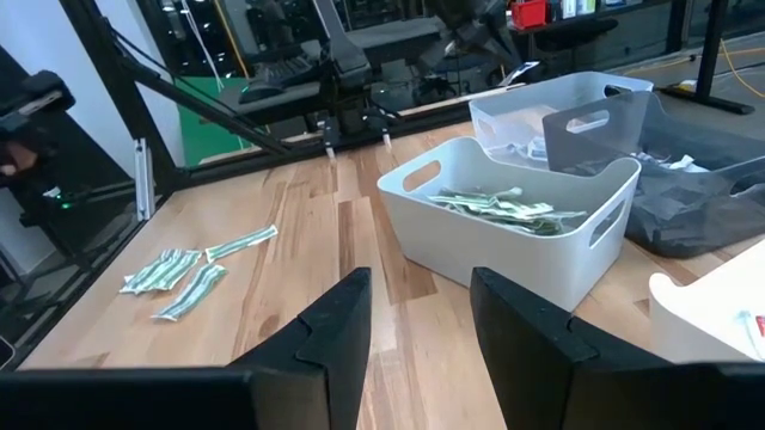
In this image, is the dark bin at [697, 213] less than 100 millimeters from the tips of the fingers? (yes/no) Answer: No.
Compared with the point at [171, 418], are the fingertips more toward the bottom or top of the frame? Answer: Top.
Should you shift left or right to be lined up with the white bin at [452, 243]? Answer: Right.
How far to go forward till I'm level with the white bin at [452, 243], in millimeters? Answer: About 196 millimeters.
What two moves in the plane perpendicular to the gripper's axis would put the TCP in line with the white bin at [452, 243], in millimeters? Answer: Right by 41 millimeters, down by 78 millimeters.
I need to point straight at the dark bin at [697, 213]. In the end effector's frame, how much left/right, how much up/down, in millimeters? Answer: Right by 242 millimeters, down by 53 millimeters.
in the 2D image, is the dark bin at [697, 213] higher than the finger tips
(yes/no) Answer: Yes.
